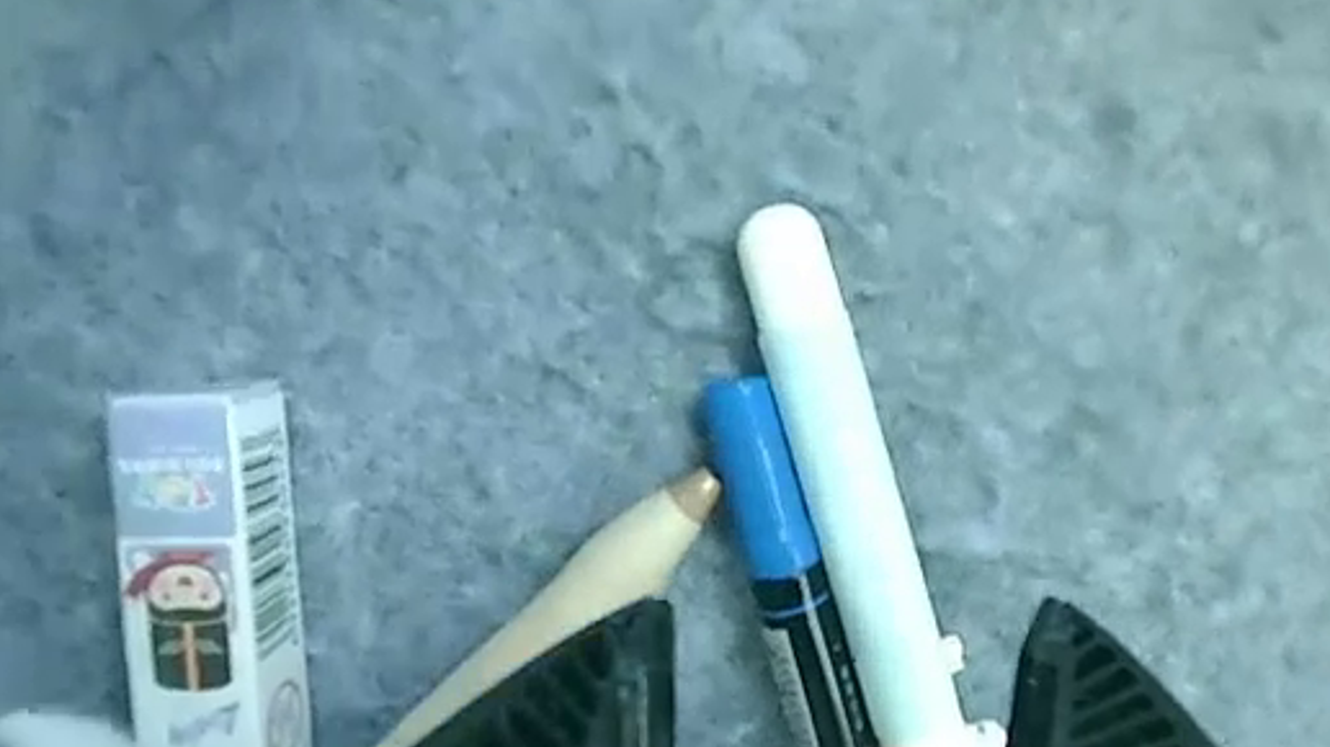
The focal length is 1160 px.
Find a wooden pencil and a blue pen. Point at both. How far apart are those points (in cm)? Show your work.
Wooden pencil: at (604, 573), depth ≈ 15.3 cm
Blue pen: at (761, 506), depth ≈ 15.1 cm
Offset in the image plane ≈ 2.3 cm
Depth offset = 15.3 - 15.1 = 0.2 cm
Total distance = √(offset in the image plane² + depth offset²) = √(2.3² + 0.2²) = 2.3 cm
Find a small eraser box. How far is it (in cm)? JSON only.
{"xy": [204, 583], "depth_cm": 14.3}
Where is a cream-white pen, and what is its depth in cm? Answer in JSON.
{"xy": [838, 428], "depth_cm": 14.9}
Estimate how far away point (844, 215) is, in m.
0.15
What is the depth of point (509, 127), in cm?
15.1
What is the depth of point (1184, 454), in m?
0.16
